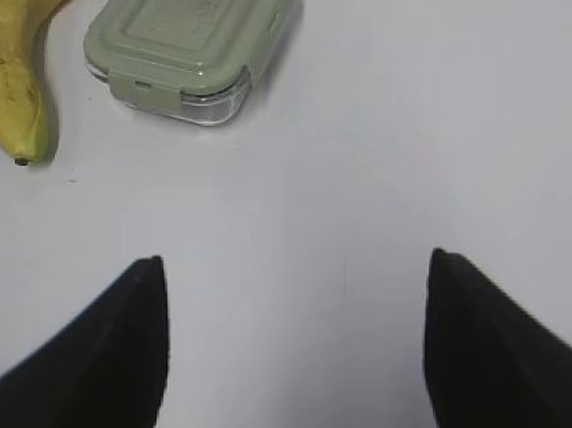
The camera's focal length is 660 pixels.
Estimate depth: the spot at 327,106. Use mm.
430 millimeters, roughly.

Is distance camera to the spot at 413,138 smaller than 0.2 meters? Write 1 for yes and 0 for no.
0

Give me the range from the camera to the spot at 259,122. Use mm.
That's 426 millimeters.

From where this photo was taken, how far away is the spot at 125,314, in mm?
Depth: 98 millimeters.

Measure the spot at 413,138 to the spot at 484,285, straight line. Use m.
Close to 0.318 meters.

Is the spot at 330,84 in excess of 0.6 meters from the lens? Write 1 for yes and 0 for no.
0

